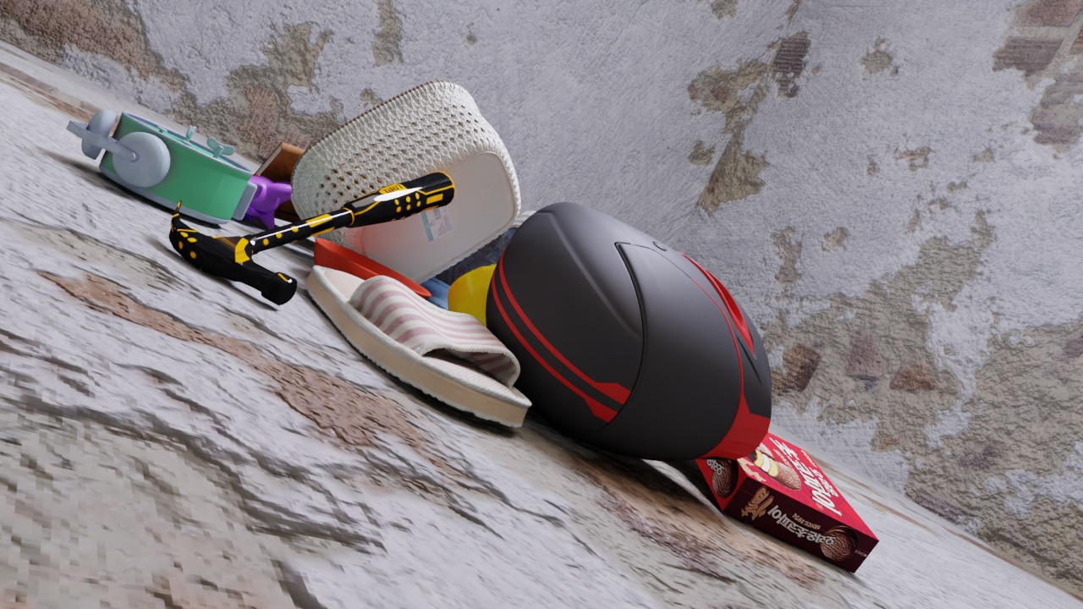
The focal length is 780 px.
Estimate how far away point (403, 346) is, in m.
0.558
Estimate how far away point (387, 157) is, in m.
0.815
